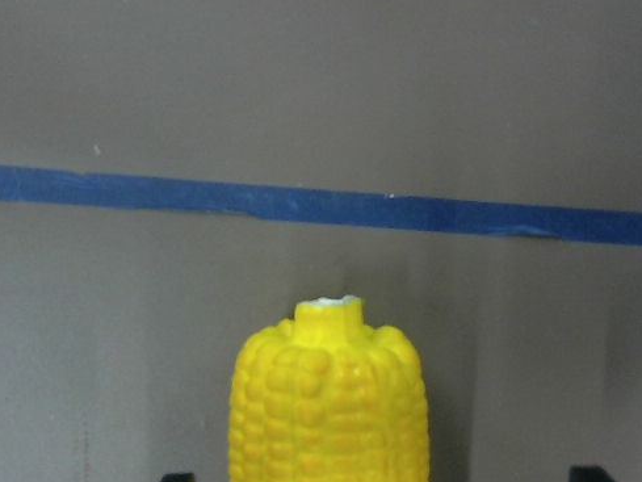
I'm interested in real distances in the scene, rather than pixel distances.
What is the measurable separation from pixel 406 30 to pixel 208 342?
10.5 cm

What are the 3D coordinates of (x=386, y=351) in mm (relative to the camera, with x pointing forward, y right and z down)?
(145, 16, 26)

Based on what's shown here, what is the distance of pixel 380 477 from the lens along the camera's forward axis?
5.38 inches

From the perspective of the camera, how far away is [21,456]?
178 millimetres

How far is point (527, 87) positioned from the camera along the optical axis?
6.89 inches

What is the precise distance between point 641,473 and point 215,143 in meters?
0.162

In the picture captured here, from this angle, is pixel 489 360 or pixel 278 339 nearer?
pixel 278 339

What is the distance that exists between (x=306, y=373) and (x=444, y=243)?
0.062 meters

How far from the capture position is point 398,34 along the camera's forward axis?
0.569 feet

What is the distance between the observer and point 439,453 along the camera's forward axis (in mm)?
180

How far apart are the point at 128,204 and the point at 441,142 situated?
0.091 metres

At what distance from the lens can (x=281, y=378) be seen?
0.141 meters

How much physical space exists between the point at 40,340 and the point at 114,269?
30 mm

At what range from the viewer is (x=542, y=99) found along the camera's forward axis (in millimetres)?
175

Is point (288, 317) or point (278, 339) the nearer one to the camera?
point (278, 339)

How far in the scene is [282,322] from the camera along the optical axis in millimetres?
158

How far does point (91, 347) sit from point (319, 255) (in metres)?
0.071

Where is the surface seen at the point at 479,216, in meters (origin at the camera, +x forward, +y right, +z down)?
(0.177, 0.046, -0.007)

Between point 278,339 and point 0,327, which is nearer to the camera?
point 278,339

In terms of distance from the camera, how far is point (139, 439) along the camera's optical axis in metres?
0.179

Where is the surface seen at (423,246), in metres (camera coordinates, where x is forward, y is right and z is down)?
(0.177, 0.030, 0.002)
